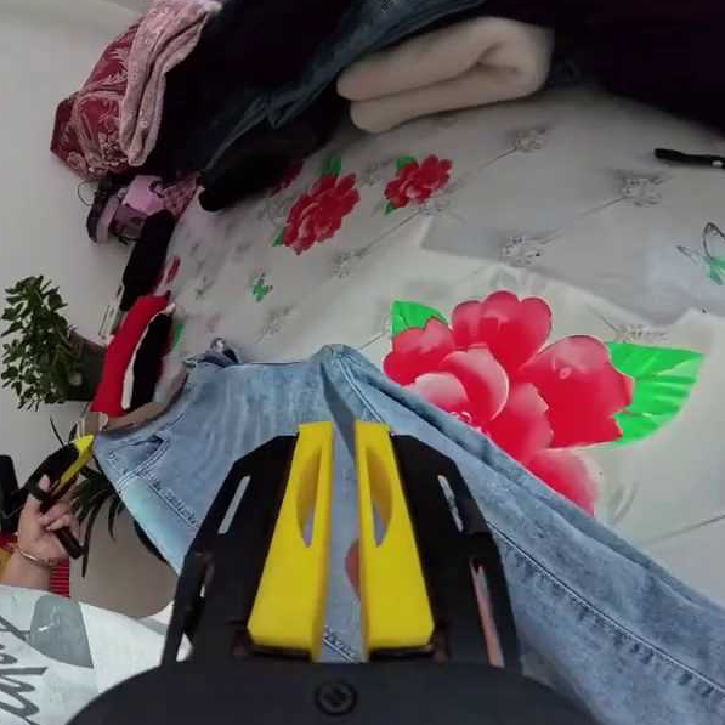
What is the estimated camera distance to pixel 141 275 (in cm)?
86.1

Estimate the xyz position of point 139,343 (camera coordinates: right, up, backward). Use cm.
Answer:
(-44.3, 5.6, -59.4)

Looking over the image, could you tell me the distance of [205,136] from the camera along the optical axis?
0.489 meters

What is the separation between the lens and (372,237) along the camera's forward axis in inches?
13.40

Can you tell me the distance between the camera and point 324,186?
0.435 meters

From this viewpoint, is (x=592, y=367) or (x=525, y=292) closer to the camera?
(x=592, y=367)

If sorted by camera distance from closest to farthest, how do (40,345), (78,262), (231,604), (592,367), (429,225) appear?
(231,604)
(592,367)
(429,225)
(40,345)
(78,262)

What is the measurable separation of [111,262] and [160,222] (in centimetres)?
39.6

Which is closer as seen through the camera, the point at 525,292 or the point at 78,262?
the point at 525,292

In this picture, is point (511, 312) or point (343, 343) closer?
point (511, 312)

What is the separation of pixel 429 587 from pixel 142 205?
1226 millimetres

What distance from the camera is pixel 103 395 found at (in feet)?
2.031

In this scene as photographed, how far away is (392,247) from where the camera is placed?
1.039 ft

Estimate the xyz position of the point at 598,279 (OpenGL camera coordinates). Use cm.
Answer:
(15.2, 5.9, -19.3)

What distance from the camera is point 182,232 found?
862 millimetres

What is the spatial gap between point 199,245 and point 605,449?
2.634 feet

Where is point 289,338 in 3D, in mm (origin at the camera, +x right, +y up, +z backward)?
(-80, 28, -370)

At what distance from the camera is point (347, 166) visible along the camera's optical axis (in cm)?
41.7

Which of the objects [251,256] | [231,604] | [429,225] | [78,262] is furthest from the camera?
[78,262]

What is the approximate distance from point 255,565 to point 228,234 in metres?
0.657

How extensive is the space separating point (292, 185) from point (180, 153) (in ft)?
0.751

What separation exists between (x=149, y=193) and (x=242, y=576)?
1220 mm

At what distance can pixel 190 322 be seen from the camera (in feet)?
1.943
